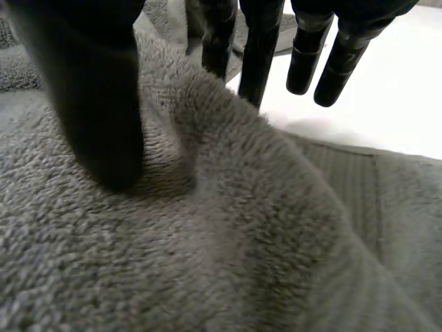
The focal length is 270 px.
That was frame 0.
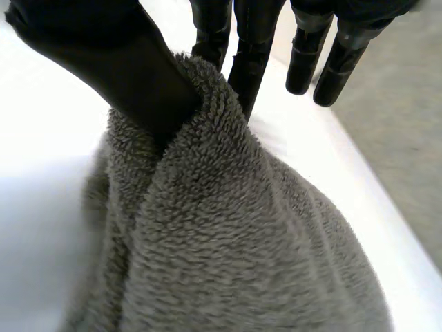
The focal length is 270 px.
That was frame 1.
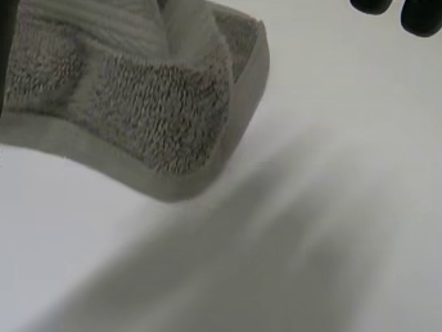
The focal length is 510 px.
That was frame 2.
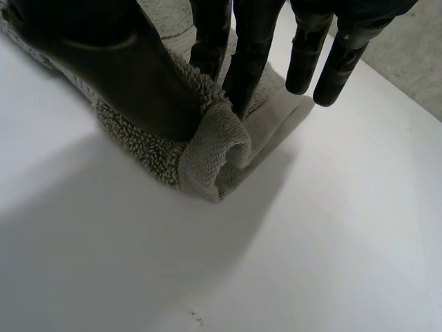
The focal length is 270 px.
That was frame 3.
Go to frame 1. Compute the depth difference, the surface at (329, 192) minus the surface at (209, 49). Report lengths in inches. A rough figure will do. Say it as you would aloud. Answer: Twelve inches
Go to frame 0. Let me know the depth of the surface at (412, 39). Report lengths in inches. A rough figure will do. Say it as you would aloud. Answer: Fifteen inches
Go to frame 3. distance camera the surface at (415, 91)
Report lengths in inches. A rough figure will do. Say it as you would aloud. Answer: Twenty-two inches
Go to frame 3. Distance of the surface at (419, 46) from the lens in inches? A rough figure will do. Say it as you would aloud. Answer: Twenty-one inches
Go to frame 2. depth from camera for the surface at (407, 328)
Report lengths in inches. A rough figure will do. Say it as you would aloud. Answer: Twelve inches
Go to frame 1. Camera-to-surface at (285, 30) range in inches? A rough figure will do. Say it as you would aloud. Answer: Twenty-eight inches
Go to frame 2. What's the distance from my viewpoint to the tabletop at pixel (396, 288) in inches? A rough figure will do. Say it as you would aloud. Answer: Thirteen inches
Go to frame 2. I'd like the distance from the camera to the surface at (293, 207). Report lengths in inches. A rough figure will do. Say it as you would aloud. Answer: Fourteen inches
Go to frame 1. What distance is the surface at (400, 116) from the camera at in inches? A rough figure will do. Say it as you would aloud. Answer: Twenty-five inches
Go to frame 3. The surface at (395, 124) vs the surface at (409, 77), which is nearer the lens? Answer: The surface at (395, 124)
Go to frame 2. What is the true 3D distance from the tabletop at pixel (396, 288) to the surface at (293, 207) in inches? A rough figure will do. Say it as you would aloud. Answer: Three inches
